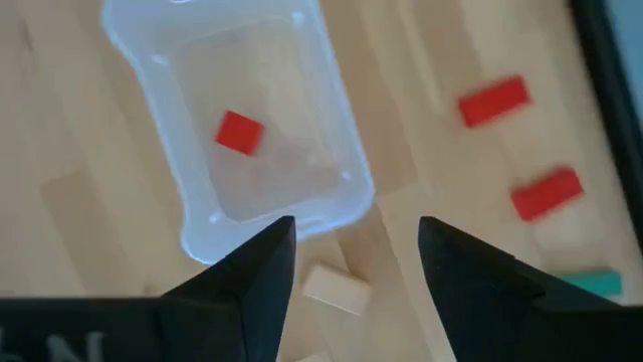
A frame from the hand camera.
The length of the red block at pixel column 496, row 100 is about 6.5 centimetres.
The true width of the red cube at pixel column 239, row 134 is 3.4 centimetres.
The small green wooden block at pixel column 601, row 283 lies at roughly 32.8 centimetres from the camera.
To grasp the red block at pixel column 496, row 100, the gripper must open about 2.8 centimetres.
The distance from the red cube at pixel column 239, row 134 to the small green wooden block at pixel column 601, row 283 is 38.6 centimetres.
